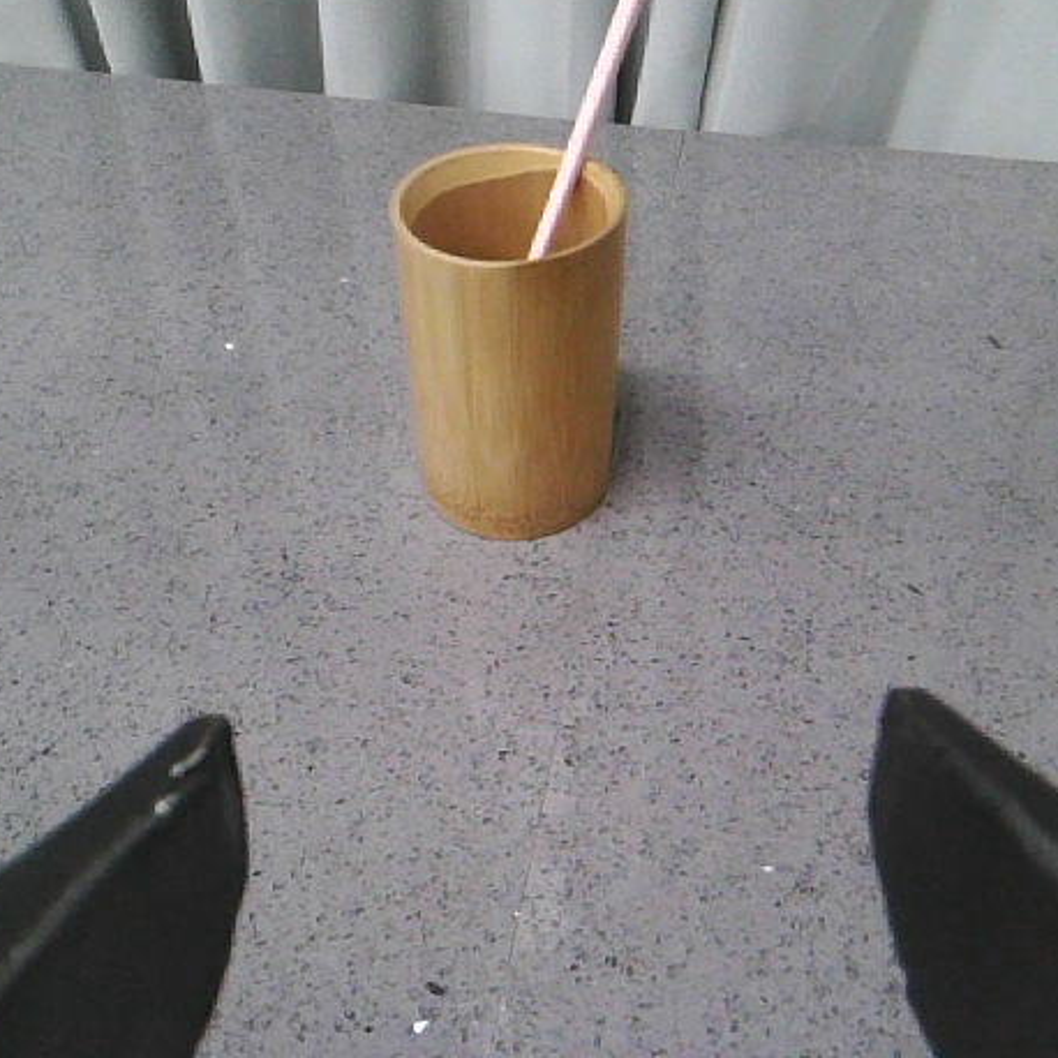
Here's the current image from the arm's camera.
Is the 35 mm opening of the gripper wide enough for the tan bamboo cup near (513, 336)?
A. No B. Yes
A
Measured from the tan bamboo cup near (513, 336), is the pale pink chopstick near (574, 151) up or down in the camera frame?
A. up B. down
A
